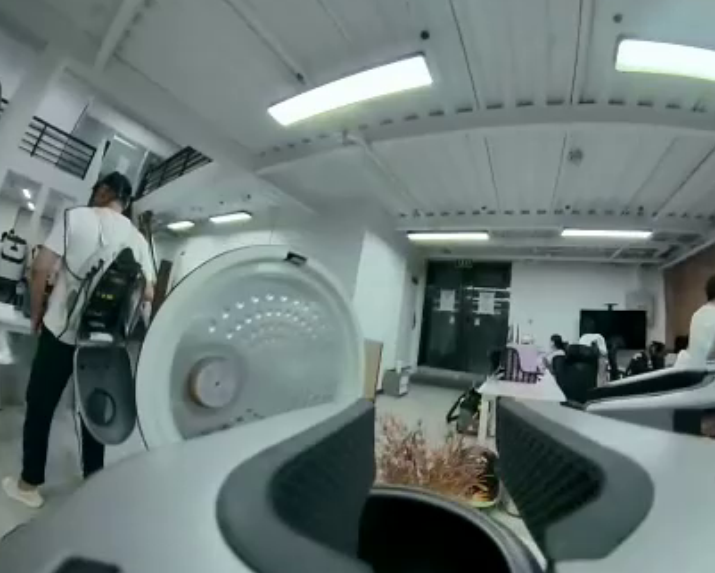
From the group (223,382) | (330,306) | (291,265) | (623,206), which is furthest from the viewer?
(623,206)

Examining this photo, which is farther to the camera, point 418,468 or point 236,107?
point 236,107

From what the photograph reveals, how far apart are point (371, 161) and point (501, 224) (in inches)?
79.22

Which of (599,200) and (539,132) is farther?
(599,200)

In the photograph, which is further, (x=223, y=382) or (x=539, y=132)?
(x=539, y=132)

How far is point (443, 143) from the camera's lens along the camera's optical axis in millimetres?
2260

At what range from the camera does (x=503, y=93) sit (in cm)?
148.7

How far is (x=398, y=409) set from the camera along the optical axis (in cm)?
343.4

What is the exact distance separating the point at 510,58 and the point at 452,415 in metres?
3.534

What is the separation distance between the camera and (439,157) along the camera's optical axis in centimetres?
248.6

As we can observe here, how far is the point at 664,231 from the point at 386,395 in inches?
186.61

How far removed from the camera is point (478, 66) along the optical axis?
1.347 m

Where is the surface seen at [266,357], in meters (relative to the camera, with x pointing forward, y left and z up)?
(0.279, 0.094, -0.072)

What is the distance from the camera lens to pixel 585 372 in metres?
1.778

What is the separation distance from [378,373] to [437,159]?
122.10 inches

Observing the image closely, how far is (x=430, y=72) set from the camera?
3.826ft

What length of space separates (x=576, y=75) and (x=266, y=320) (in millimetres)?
2196

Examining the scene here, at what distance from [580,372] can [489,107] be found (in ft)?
7.893

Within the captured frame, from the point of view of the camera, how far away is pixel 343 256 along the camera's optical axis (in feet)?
12.142

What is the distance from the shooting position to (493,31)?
1.063 m

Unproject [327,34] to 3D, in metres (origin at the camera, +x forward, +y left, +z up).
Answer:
(1.405, 0.307, 1.615)

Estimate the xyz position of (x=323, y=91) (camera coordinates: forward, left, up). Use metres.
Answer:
(1.472, 0.268, 1.176)

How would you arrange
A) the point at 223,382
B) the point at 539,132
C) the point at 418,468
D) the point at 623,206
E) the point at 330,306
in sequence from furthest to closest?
the point at 623,206 > the point at 539,132 > the point at 418,468 > the point at 330,306 > the point at 223,382
